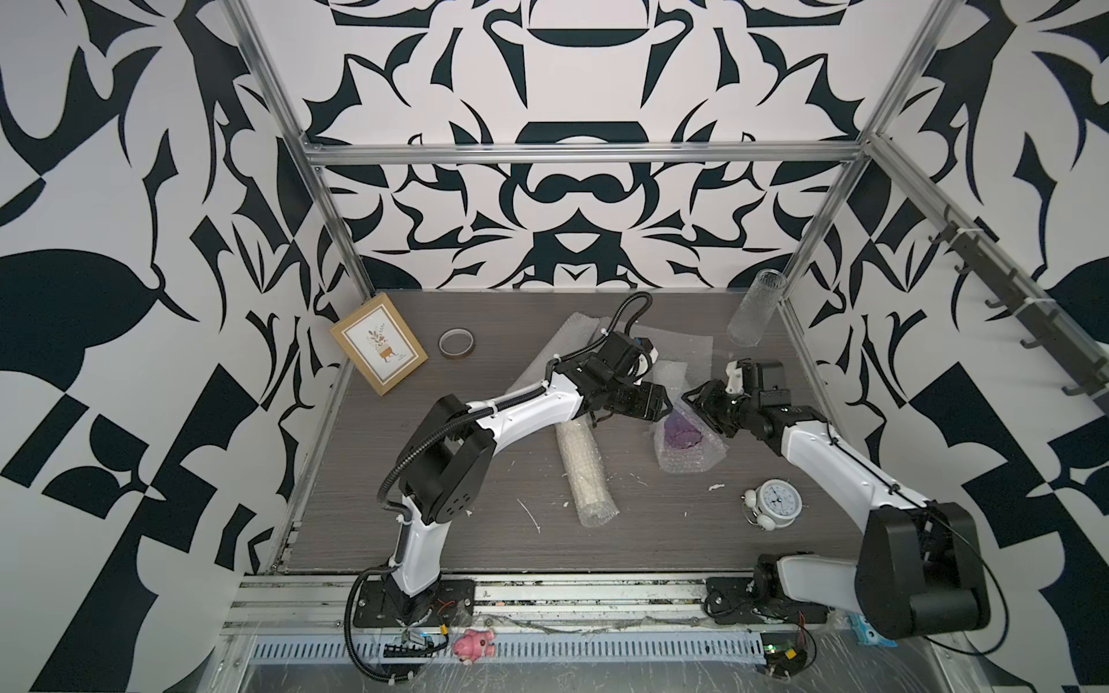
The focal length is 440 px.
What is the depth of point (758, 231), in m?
1.131
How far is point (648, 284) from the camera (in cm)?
126.2
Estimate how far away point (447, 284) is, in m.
1.251
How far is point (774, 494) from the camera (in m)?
0.838
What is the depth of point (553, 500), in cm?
87.0
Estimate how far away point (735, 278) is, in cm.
124.1
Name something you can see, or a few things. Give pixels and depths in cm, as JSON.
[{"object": "clear glass vase", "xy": [748, 321], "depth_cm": 109.0}, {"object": "white alarm clock", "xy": [776, 503], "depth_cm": 82.6}]
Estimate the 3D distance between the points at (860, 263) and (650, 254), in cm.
47.4
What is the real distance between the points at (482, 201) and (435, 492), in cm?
74.9
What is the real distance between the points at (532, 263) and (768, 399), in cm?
72.2
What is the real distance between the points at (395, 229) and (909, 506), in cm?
111.0
